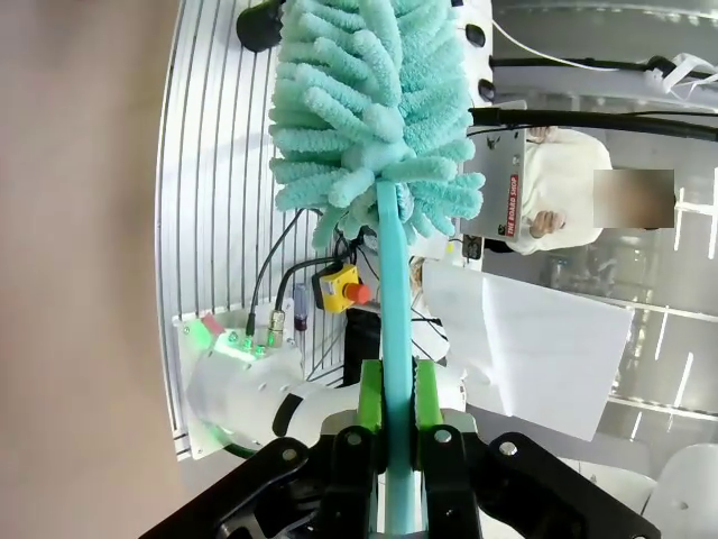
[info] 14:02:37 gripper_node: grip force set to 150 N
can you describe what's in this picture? a sideways view of a workspace with a gripper in front, a white robot arm base on a slotted metal surface, and someone in a white top in the background.
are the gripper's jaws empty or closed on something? they're closed on something.
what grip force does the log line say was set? 150 N
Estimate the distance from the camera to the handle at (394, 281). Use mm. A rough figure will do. 125 mm.
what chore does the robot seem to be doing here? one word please dusting
